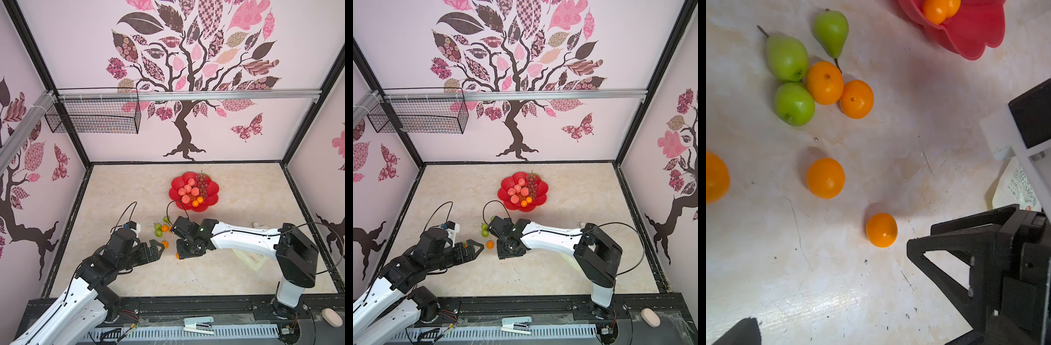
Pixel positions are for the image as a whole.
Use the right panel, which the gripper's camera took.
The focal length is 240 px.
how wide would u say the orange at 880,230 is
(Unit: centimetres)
3.2 cm

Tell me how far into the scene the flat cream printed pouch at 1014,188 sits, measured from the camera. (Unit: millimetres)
422 mm

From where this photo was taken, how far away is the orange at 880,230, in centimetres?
23.6 cm

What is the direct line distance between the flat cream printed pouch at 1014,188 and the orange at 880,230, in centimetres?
31.0 cm

